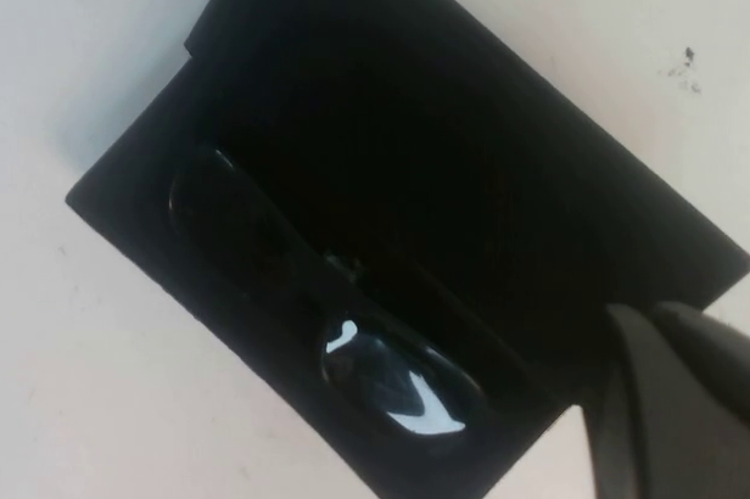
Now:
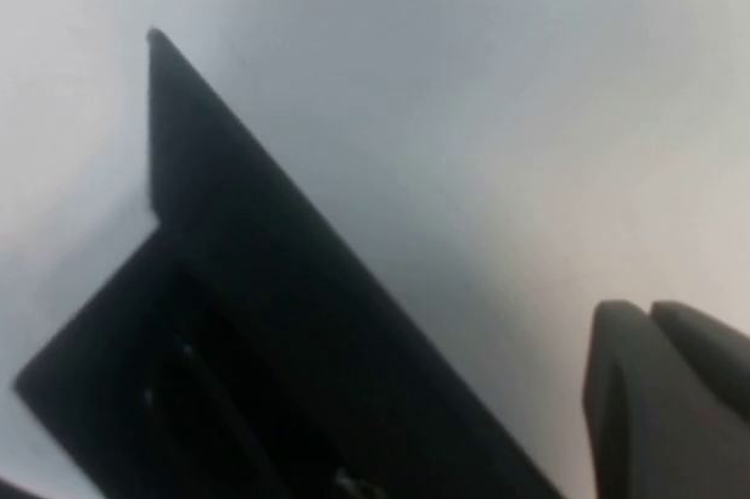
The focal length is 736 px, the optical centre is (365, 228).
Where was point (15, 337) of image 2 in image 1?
[60, 175]
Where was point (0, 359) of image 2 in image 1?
[45, 193]
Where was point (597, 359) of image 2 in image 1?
on the gripper
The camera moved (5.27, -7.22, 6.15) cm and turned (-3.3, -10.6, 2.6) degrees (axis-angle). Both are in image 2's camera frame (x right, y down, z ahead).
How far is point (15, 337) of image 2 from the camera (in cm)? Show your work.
Match in image 1: (60, 175)
Lens distortion: small
Without the rotation = (60, 175) rotated by (3.3, 10.6, -2.6) degrees = (206, 146)
Shift in x = 206 - 15 = 191 px
Pixels from centre = 206 - 365 = -159 px
Depth = (focal length * move right - pixels from centre * move ahead) / shift = (736 * 5.27 - (-159) * 6.15) / 191 = (3878.72 - (-977.85)) / 191 = 4856.57 / 191 = 25.4 cm
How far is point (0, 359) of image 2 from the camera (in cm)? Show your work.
Match in image 1: (45, 193)
Lens distortion: small
Without the rotation = (45, 193) rotated by (3.3, 10.6, -2.6) degrees = (193, 164)
Shift in y = 164 - 359 = -195 px
Pixels from centre = 164 - 228 = -64 px
Depth = (focal length * move down - pixels from centre * move ahead) / shift = (736 * (-7.22) - (-64) * 6.15) / (-195) = (-5313.92 - (-393.6)) / (-195) = -4920.32 / (-195) = 25.2 cm
